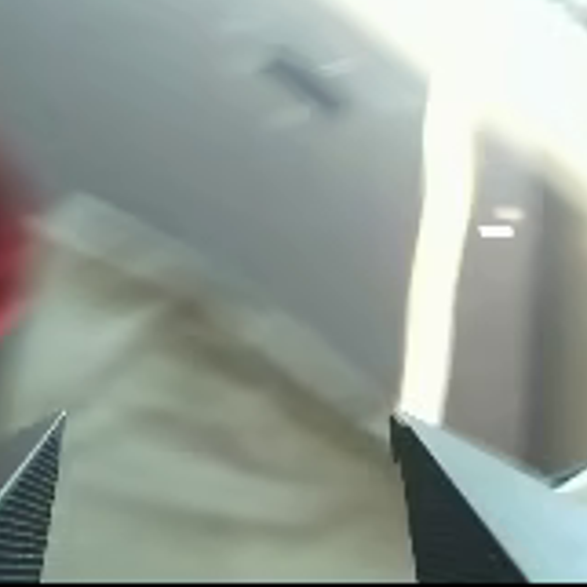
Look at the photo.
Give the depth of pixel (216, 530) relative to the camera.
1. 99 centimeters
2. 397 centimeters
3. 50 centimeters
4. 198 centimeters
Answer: 3
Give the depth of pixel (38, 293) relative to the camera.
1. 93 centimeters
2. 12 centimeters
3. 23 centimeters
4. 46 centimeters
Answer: 4
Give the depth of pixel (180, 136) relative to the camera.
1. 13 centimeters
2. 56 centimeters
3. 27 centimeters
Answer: 2
